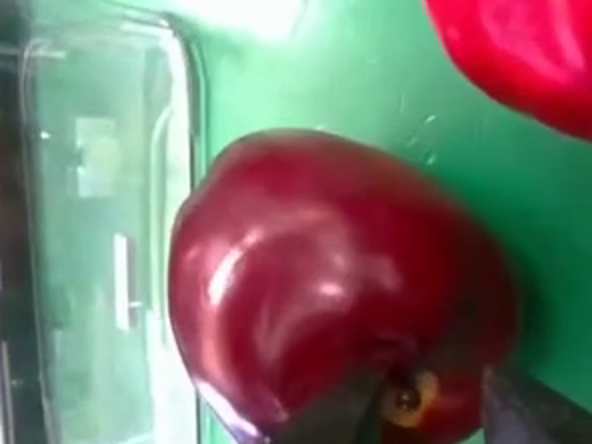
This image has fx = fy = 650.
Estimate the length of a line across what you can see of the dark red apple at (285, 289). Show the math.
Real span ≈ 7.3 cm
Endpoints: (170, 251), (496, 359)
Span in the image = sqrt((496 - 170)^2 + (359 - 251)^2) = 343 px
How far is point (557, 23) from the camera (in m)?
0.075
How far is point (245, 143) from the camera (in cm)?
14.5
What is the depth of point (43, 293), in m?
0.332
